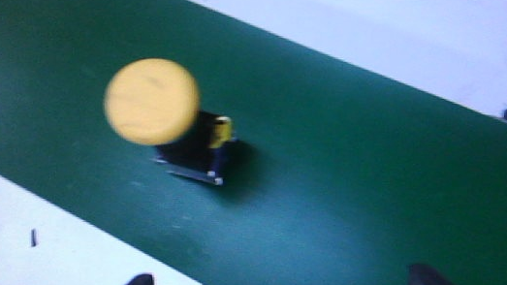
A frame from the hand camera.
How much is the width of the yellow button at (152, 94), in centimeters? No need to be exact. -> roughly 4 centimeters
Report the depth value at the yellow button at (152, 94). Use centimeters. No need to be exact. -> roughly 19 centimeters
